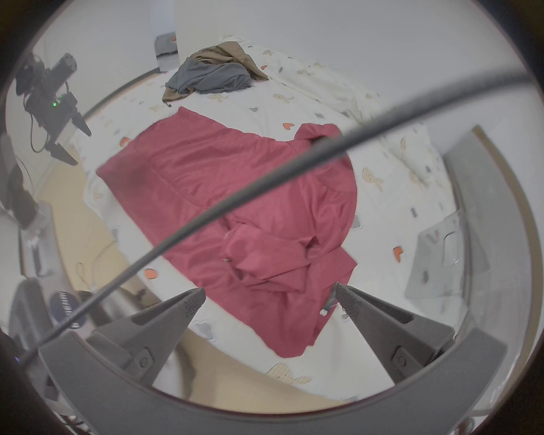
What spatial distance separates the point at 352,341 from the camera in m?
0.20

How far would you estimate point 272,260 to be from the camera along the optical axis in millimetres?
195

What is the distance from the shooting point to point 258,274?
186mm

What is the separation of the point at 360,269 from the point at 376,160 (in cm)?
37.4

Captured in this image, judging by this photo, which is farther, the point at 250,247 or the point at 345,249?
the point at 345,249

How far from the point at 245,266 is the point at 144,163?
357mm

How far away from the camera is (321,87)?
1.665 ft

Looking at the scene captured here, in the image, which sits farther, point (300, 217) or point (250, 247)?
point (300, 217)

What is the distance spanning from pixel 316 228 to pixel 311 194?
0.241 feet

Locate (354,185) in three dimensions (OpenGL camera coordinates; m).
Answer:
(0.192, 0.073, -0.309)

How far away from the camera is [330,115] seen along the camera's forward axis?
48.6 cm

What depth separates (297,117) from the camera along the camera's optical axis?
43.9cm

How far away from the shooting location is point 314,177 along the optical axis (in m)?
0.31

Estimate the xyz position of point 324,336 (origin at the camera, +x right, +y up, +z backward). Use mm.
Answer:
(92, -206, -203)

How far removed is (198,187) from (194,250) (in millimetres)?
133

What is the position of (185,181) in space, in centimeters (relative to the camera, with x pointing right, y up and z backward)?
(-18.6, 7.8, -28.4)

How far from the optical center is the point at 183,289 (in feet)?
0.70

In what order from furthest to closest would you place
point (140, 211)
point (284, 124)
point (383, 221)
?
point (284, 124) → point (383, 221) → point (140, 211)

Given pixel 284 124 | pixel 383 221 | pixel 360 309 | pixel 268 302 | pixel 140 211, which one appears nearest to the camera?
pixel 360 309

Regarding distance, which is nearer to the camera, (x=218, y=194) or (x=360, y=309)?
(x=360, y=309)

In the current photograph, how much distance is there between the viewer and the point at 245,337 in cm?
19.5

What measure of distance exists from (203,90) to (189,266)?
654 millimetres

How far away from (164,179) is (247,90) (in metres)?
0.52
